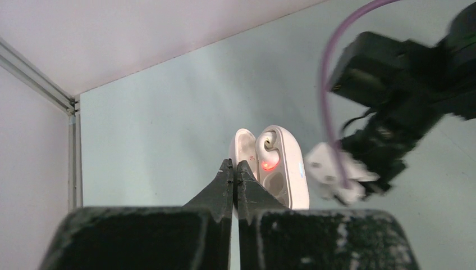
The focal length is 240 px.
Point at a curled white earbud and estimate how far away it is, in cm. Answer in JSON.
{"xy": [266, 151], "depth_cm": 15.5}
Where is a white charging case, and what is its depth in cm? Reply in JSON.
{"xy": [283, 181], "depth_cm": 14.3}
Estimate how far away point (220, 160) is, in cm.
46.7
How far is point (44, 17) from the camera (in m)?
0.472
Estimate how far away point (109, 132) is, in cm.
54.2
